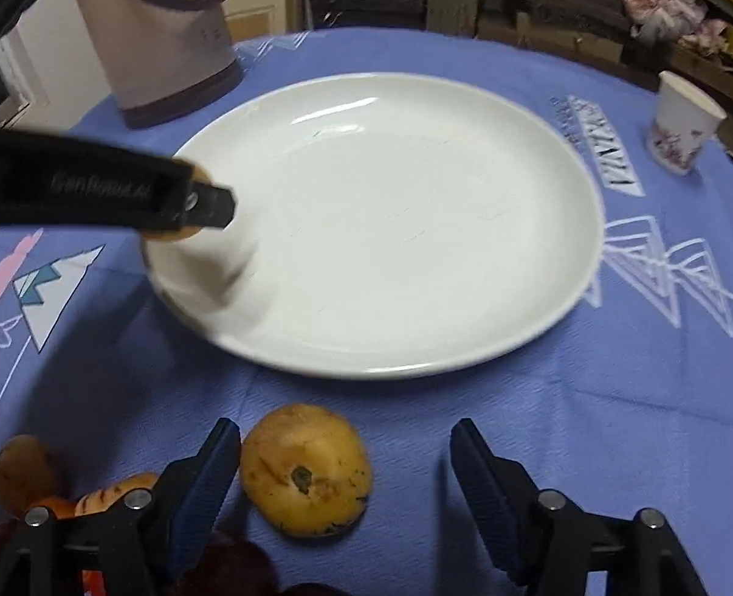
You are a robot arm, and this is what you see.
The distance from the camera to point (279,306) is 0.17 meters.
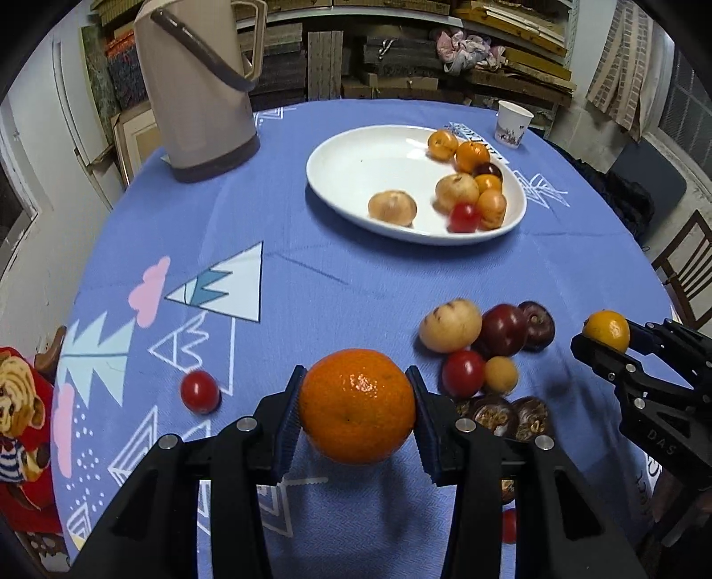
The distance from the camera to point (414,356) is 0.20 meters.
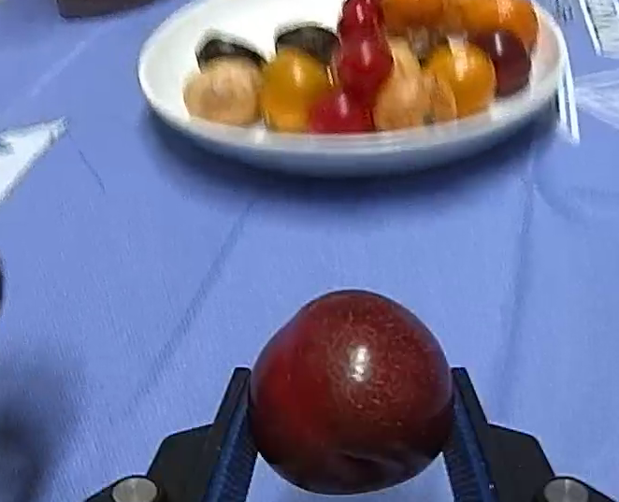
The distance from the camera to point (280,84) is 0.29 meters.
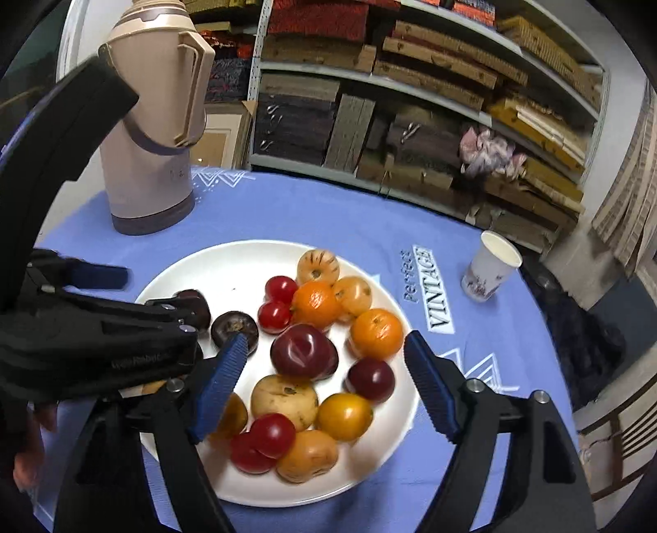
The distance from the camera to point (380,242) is 0.39 meters.
